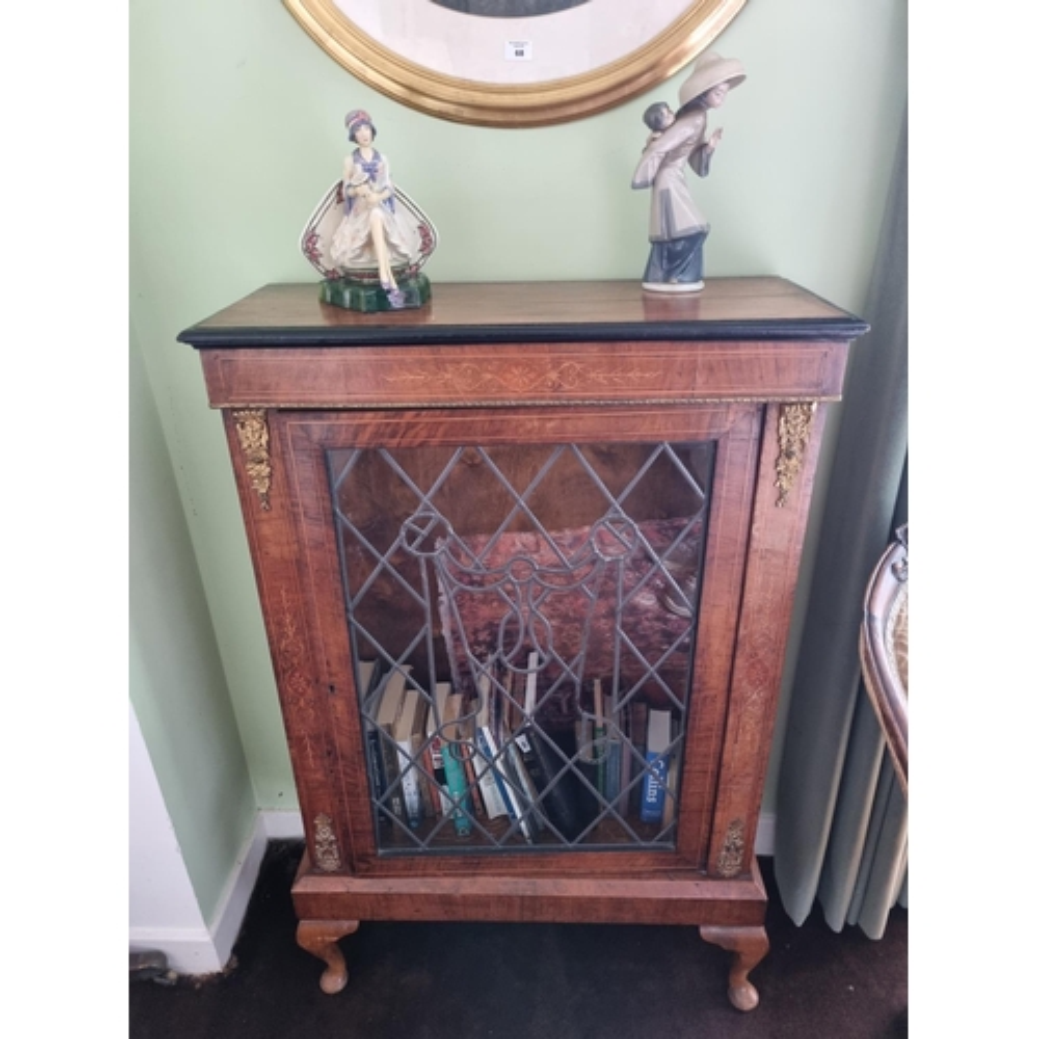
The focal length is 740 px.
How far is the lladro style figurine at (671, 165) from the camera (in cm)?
87.9
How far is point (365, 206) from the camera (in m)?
0.867
